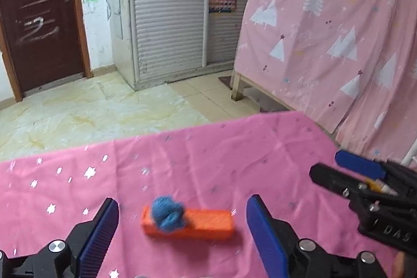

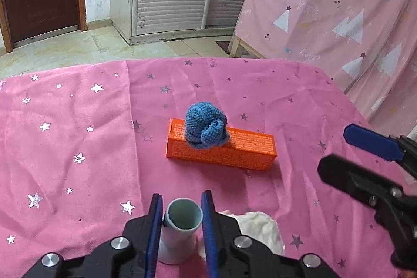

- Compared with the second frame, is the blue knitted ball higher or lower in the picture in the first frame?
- lower
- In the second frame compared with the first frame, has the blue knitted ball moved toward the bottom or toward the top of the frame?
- toward the top
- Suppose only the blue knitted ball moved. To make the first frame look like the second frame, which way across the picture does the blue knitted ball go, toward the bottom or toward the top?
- toward the top
